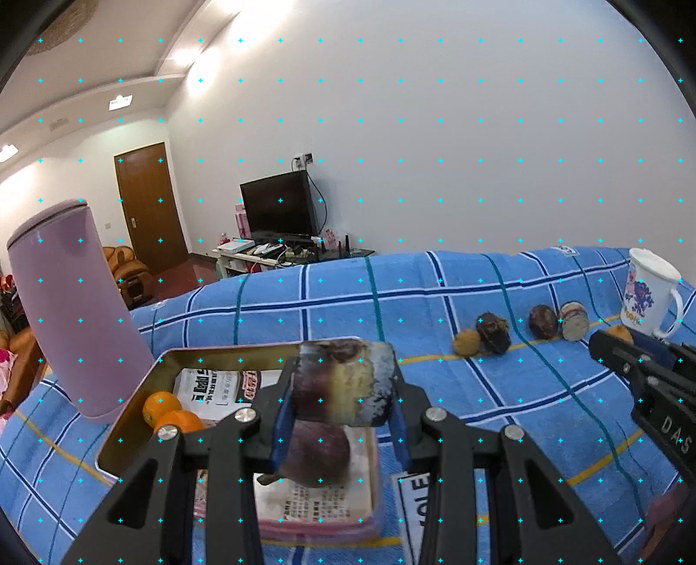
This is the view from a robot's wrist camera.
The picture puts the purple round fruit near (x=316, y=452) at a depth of 126 mm.
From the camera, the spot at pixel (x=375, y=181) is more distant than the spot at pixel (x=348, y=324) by 1116 mm.
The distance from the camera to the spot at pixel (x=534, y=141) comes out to 765 mm.
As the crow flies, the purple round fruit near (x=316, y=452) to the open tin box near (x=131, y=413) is 166 mm.
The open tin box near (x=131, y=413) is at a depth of 156 mm.
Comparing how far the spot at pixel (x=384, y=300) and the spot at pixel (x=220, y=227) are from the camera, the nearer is the spot at pixel (x=384, y=300).
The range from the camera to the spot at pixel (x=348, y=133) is 1344 mm.
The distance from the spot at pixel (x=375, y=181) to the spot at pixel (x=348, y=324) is 1319 mm.
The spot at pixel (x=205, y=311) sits 297 mm from the camera.
